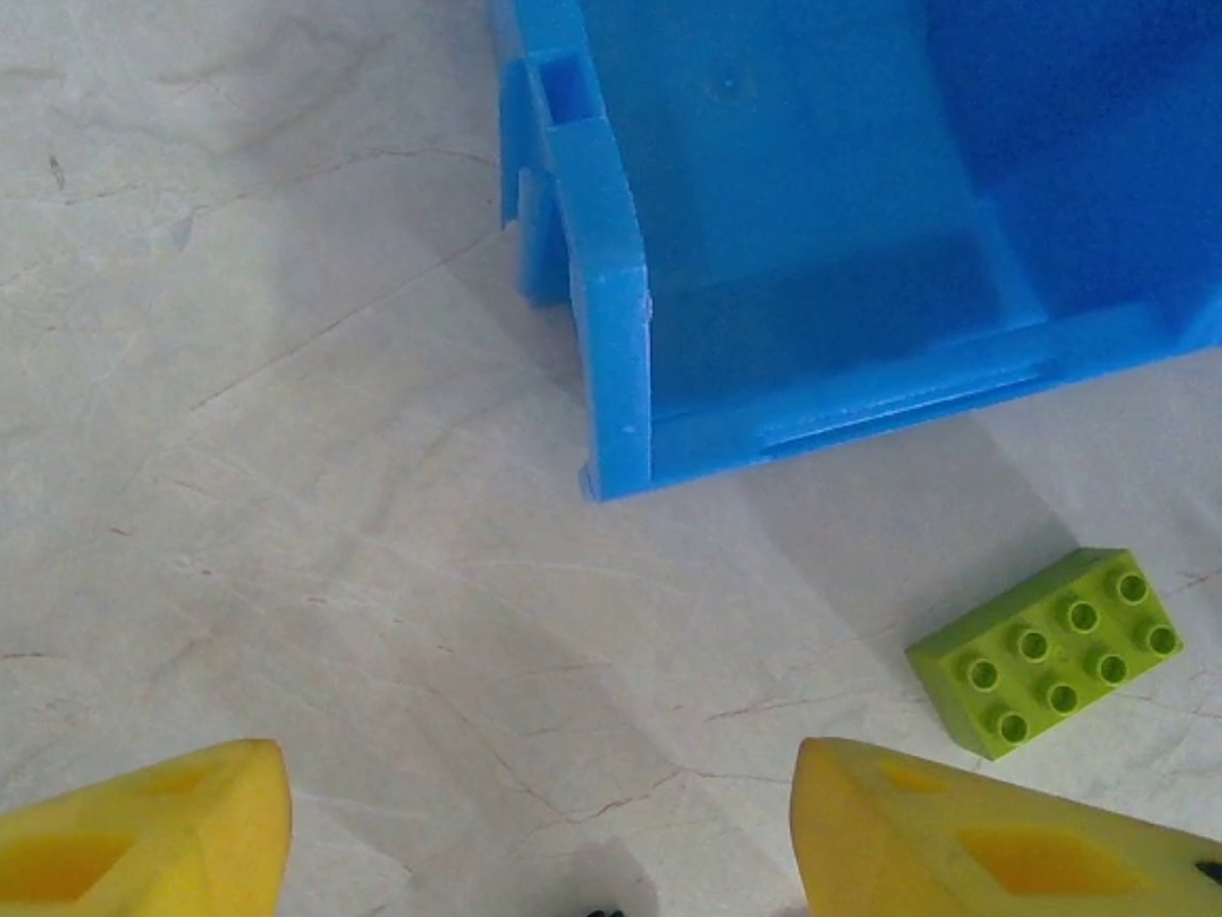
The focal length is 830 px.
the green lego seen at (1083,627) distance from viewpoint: 22.5 cm
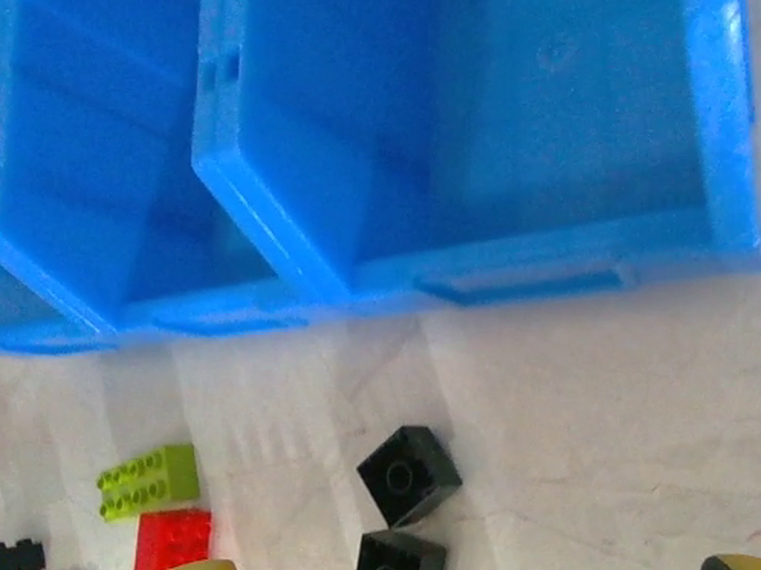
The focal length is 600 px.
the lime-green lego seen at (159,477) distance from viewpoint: 33.3 cm
